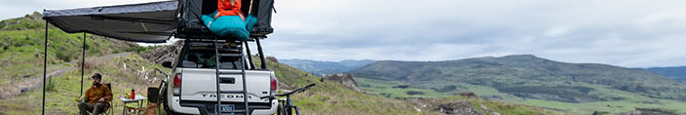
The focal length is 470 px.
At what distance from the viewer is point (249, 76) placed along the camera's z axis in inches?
283

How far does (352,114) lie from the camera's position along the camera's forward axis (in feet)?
50.9

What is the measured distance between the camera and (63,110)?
1067 cm

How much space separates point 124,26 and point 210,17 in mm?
2760

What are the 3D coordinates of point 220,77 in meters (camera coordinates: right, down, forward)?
(-1.90, 0.31, 7.03)

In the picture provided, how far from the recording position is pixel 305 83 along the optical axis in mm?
52004

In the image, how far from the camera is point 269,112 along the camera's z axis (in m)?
7.32

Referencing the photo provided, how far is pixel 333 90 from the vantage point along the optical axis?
37.2 m

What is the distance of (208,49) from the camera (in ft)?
28.2

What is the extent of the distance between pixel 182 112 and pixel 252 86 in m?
1.18

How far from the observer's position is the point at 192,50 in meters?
8.54

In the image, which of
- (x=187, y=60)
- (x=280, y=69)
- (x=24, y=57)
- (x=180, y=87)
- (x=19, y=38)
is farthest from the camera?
(x=280, y=69)

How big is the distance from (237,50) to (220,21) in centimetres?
170

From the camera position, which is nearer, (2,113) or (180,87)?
(180,87)

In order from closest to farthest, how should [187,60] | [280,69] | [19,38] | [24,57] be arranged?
1. [187,60]
2. [24,57]
3. [19,38]
4. [280,69]

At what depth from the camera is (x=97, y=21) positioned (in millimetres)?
8242

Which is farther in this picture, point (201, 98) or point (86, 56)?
point (86, 56)

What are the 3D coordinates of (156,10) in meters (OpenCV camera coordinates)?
(-3.00, -0.77, 7.07)

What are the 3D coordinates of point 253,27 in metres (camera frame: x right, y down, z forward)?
(-1.59, -0.52, 8.09)

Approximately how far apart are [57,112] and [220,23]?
6.62m

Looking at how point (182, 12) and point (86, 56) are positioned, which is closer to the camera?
point (182, 12)

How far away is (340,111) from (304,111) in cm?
181

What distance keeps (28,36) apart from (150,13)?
31246 mm
